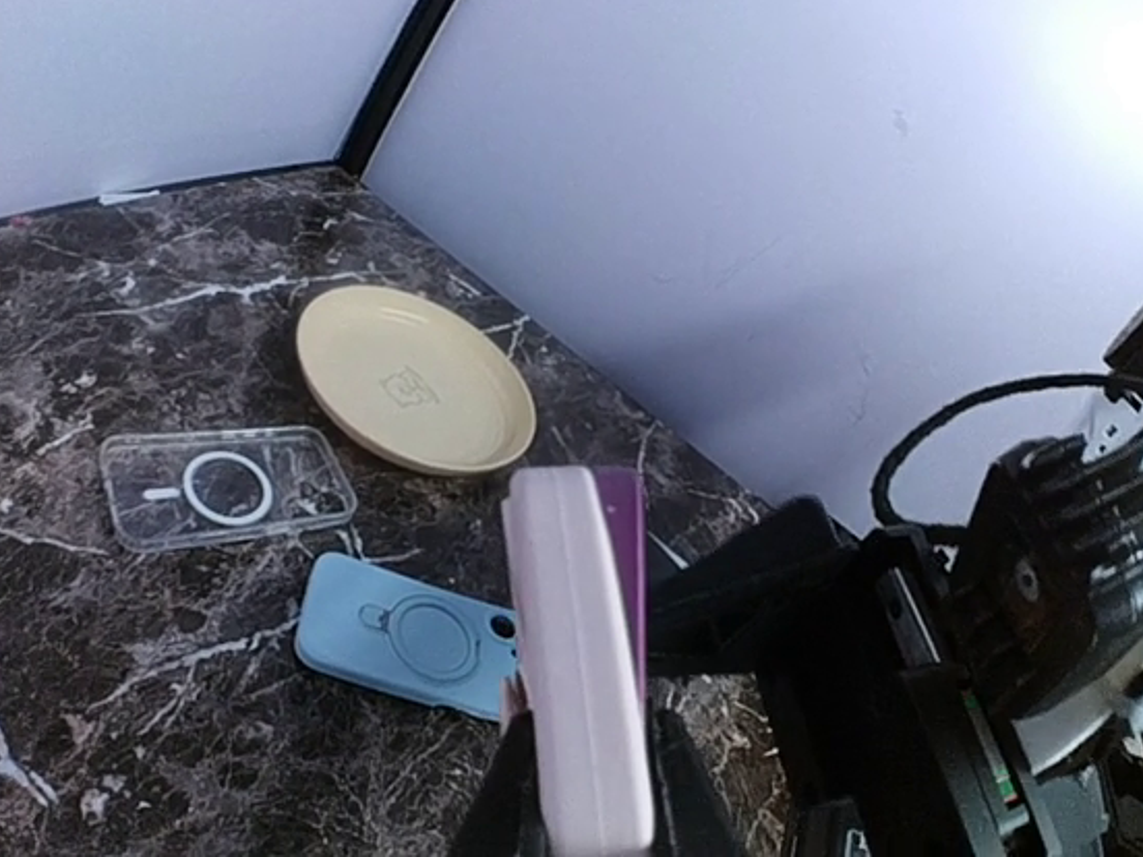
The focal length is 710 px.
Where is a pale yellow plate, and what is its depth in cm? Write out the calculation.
Pixel: (417, 386)
Edge pixels: (299, 325), (529, 440)
Size in pixels = sqrt((529 - 299)^2 + (440 - 325)^2) = 257 px
Physical size ≈ 19.3 cm
Depth = focal length * physical size / size in pixels = 710 * 19.3 / 257 = 53.3 cm
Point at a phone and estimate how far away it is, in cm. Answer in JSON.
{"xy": [379, 630], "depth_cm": 35.4}
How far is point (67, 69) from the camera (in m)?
0.403
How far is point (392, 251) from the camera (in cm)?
70.2
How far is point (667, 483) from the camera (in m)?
0.651
